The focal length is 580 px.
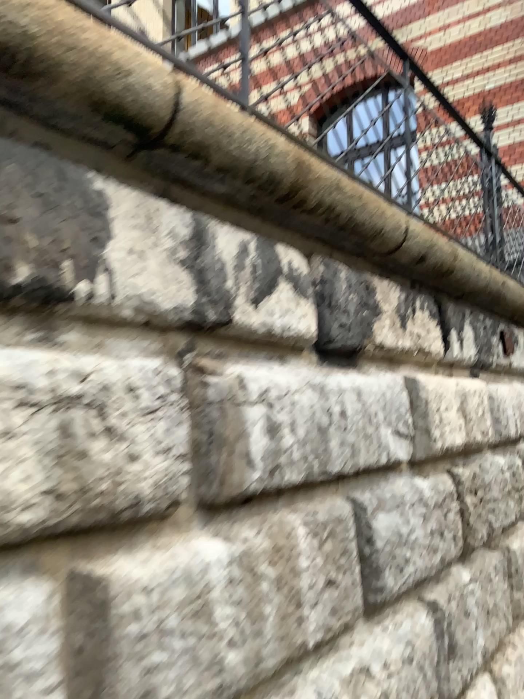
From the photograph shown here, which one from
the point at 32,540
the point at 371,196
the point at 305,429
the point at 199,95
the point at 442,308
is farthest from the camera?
the point at 442,308

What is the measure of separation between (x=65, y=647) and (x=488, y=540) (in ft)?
7.78

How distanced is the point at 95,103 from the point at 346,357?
1.24m

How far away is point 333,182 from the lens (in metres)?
1.88

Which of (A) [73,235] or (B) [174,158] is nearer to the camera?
(A) [73,235]

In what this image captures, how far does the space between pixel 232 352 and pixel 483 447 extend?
6.02 ft

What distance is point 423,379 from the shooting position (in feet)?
8.28

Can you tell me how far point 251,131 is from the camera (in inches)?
60.9

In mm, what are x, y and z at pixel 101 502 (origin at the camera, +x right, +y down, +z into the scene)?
(-308, 309, 1115)

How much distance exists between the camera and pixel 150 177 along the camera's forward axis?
59.0 inches

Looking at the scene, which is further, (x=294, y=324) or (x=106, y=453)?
(x=294, y=324)

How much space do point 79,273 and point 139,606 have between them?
68 centimetres

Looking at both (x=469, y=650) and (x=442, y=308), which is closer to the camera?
(x=469, y=650)

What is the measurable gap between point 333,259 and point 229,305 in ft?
2.40

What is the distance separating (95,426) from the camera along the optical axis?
1.12 meters

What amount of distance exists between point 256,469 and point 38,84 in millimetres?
1012

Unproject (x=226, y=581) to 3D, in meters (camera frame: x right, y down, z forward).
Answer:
(-0.08, 0.56, 1.35)

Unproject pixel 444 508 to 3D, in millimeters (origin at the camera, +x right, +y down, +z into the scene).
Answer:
(779, 702, 2453)

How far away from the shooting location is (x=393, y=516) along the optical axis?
2.09m

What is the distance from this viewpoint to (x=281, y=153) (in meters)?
1.65

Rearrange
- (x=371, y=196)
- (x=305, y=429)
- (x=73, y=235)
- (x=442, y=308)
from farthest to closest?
(x=442, y=308) → (x=371, y=196) → (x=305, y=429) → (x=73, y=235)

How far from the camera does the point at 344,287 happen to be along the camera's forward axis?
2115 mm

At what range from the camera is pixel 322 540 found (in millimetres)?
1716
